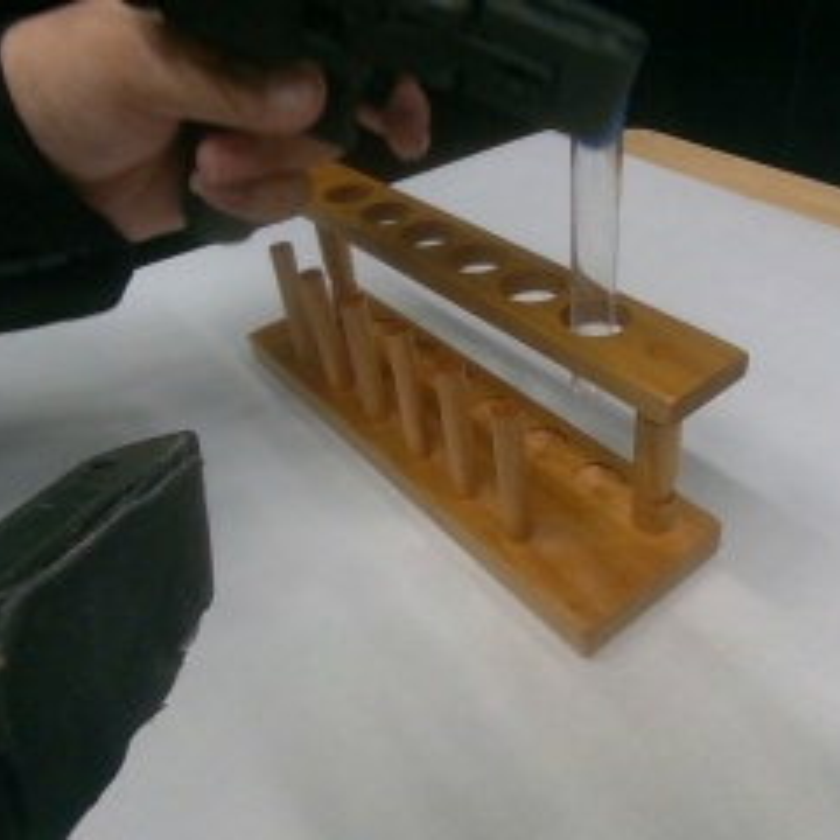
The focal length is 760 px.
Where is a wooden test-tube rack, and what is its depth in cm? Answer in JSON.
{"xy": [575, 519], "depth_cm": 27.0}
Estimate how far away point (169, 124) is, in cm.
22.5
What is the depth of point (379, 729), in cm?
22.8
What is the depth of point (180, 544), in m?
0.082
